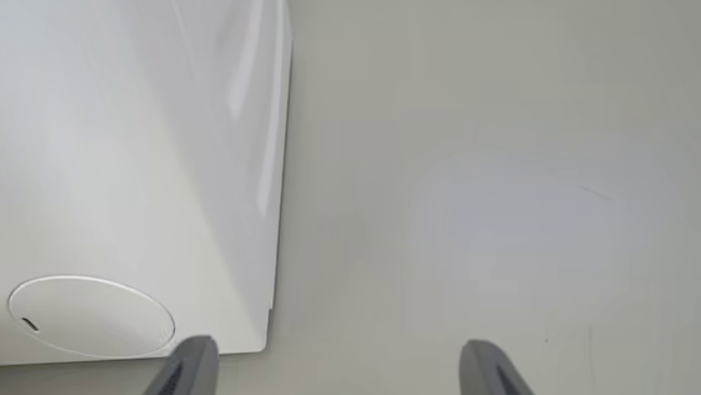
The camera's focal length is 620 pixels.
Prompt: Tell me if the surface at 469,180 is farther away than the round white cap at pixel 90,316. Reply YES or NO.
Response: YES

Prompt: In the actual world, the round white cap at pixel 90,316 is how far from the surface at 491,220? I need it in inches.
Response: 12.7

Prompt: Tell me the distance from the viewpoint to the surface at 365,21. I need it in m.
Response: 0.725

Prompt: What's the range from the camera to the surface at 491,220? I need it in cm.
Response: 51.8

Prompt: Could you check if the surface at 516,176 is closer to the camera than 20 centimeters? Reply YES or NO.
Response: NO

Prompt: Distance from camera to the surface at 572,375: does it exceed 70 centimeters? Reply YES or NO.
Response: NO

